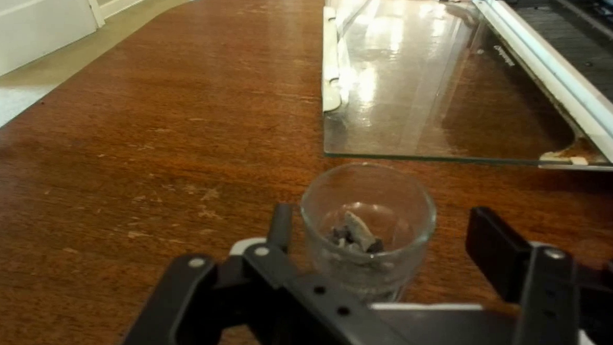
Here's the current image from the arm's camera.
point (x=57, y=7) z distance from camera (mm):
2312
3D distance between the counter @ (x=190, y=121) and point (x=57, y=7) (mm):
2616
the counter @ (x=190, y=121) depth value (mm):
311
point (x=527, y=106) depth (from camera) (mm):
309
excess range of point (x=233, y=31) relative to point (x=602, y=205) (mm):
227
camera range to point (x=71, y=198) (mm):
247
